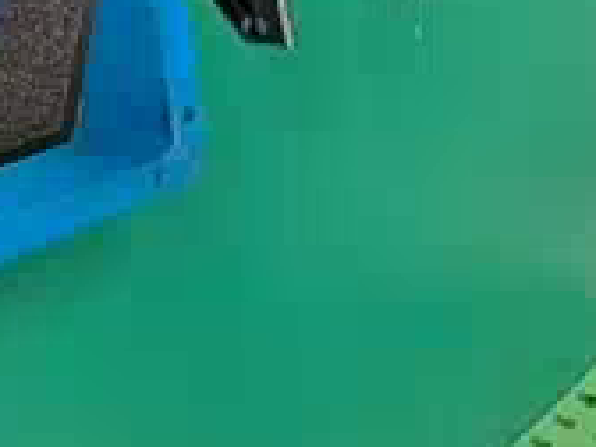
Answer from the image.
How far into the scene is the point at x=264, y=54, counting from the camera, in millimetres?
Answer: around 543mm
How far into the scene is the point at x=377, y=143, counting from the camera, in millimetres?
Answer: around 645mm
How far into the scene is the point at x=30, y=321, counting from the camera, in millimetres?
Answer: around 469mm
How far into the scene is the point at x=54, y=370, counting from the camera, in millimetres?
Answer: around 488mm
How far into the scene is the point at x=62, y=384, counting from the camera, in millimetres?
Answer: around 495mm
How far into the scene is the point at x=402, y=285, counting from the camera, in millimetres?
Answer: around 706mm
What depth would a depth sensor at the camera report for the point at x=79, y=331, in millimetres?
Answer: around 494mm
